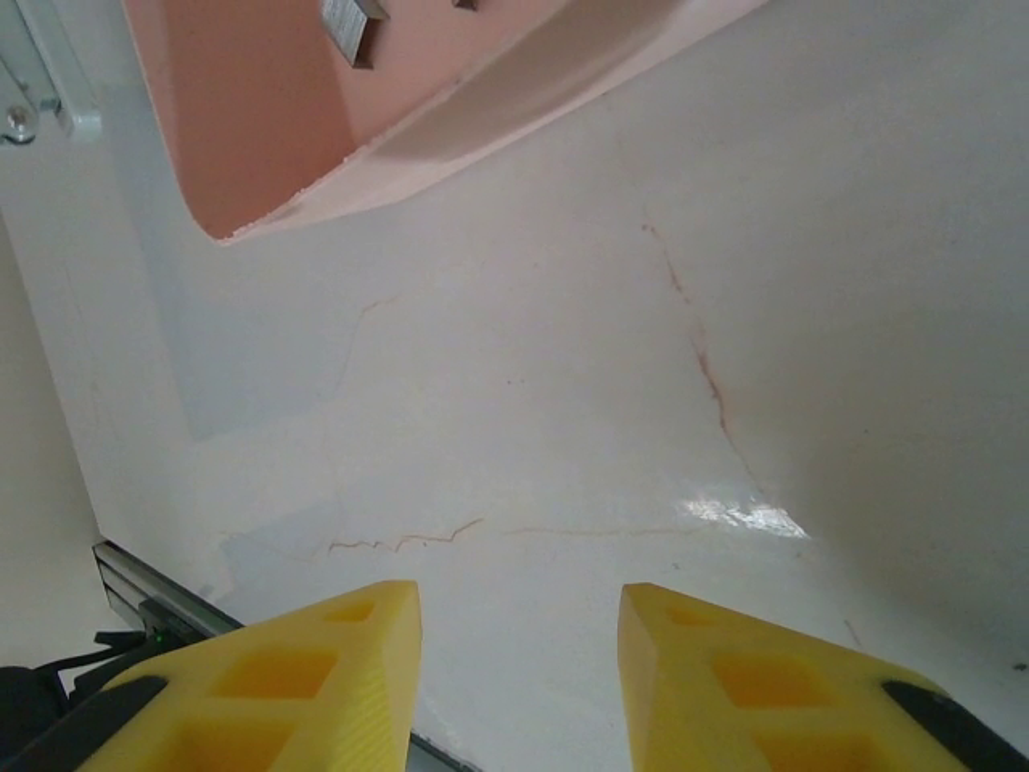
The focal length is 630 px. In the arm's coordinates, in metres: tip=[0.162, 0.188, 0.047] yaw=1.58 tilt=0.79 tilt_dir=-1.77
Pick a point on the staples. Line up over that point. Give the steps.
Staples: at (351, 26)
Spot straight below the gripper: (661, 518)
Offset right in the picture ~ -0.082 m
Offset up in the picture ~ 0.093 m
Picture right, in the arm's axes = (cos(yaw), sin(yaw)) = (cos(1.58), sin(1.58)) = (-0.009, 1.000)
Picture up, in the arm's axes = (-sin(yaw), cos(yaw)) = (-1.000, -0.009)
Move = offset right * picture right + offset up * picture up = -0.082 * (-0.009, 1.000) + 0.093 * (-1.000, -0.009) = (-0.092, -0.083) m
New position = tip + move = (0.162, 0.188) + (-0.092, -0.083) = (0.070, 0.105) m
Distance to move = sqrt((-0.092)**2 + (-0.083)**2) = 0.124 m
Already lined up (within 0.02 m)? 0.124 >= 0.02, so no
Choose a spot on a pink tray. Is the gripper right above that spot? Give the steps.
Pink tray: at (243, 131)
Spot straight below the gripper: (661, 518)
Offset right in the picture ~ -0.094 m
Offset up in the picture ~ 0.071 m
Picture right, in the arm's axes = (cos(yaw), sin(yaw)) = (cos(1.58), sin(1.58)) = (-0.009, 1.000)
Picture up, in the arm's axes = (-sin(yaw), cos(yaw)) = (-1.000, -0.009)
Move = offset right * picture right + offset up * picture up = -0.094 * (-0.009, 1.000) + 0.071 * (-1.000, -0.009) = (-0.070, -0.095) m
New position = tip + move = (0.162, 0.188) + (-0.070, -0.095) = (0.092, 0.093) m
Distance to move = sqrt((-0.070)**2 + (-0.095)**2) = 0.118 m
Lined up (within 0.02 m)? 0.118 >= 0.02, so no
